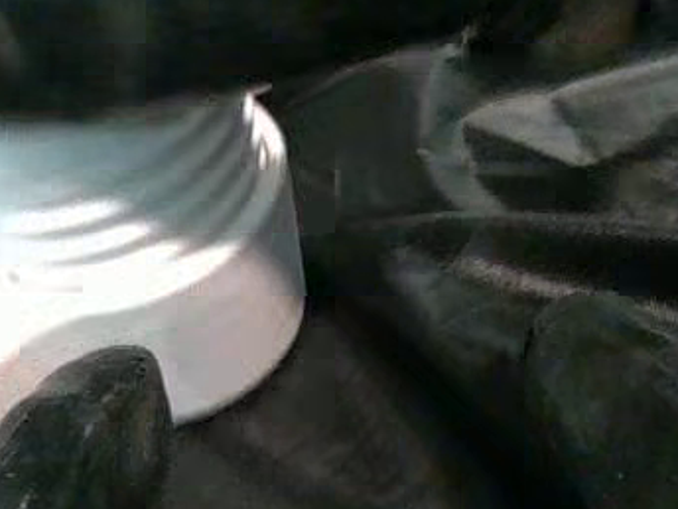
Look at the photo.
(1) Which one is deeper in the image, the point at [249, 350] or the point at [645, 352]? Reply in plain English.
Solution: Looks like the point at [249, 350].
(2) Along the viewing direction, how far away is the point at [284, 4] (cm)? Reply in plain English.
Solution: It's about 7.6 cm away.
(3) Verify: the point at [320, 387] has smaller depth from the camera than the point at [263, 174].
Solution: No
